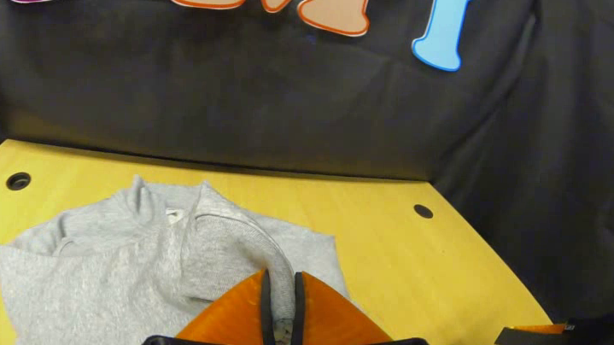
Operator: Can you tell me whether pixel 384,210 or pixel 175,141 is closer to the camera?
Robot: Pixel 175,141.
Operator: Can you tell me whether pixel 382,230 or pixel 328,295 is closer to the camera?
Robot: Pixel 328,295.
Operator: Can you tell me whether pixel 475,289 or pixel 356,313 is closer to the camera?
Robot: Pixel 356,313.
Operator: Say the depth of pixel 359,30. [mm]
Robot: ~396 mm.
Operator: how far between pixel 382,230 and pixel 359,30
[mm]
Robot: ~404 mm.
